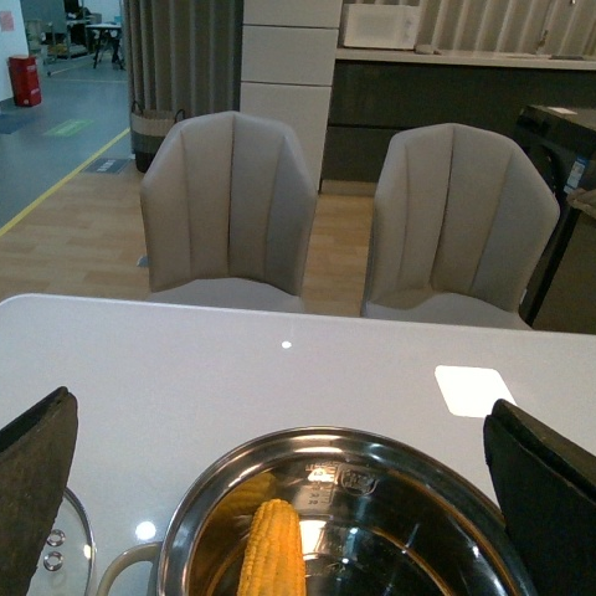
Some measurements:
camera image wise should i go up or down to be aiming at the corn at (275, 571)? Down, in the camera frame.
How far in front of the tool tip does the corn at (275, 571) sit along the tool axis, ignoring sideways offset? About 4.0 inches along the axis.
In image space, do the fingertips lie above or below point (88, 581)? In the image, the fingertips are above point (88, 581).
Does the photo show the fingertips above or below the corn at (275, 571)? The fingertips appear above the corn at (275, 571) in the photo.
